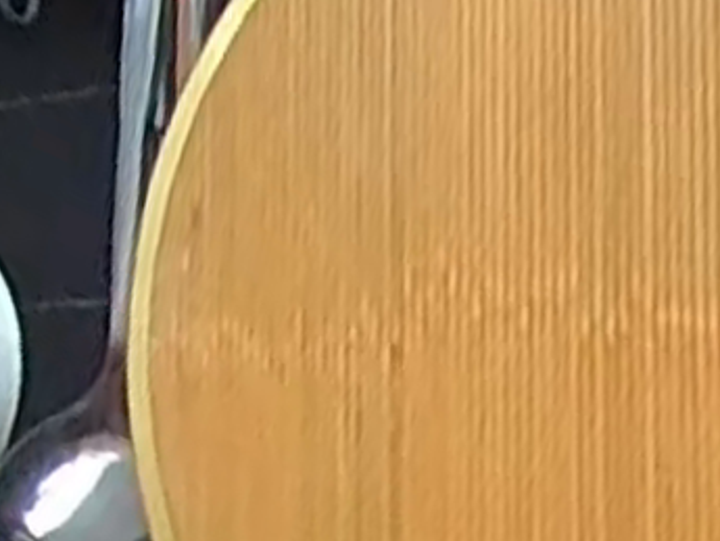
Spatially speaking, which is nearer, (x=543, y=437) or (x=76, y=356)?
(x=543, y=437)

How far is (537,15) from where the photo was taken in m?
0.593

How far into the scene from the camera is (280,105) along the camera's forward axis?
61.2 cm

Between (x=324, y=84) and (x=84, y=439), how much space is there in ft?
0.590

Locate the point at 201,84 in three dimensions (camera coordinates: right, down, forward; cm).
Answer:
(-6.0, -7.1, 62.4)

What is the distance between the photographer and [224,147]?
61.7 centimetres

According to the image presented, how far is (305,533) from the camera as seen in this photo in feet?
1.932

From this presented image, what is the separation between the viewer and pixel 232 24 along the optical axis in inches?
24.33

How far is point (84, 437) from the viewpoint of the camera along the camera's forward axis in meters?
0.669

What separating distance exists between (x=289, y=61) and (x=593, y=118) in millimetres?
113

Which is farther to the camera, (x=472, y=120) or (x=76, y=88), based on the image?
(x=76, y=88)

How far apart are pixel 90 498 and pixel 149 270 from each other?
96mm

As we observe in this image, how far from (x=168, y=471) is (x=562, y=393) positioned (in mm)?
147

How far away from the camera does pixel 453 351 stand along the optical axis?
584mm

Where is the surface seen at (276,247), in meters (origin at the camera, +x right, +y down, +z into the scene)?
(-0.031, -0.008, 0.609)

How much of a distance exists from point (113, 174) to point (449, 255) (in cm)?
17.4

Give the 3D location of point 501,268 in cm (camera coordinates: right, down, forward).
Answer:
(4.9, -0.1, 58.2)

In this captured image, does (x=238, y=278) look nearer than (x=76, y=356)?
Yes

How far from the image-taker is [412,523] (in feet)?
1.910

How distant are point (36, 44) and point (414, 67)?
0.665 feet

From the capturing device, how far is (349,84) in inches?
23.85
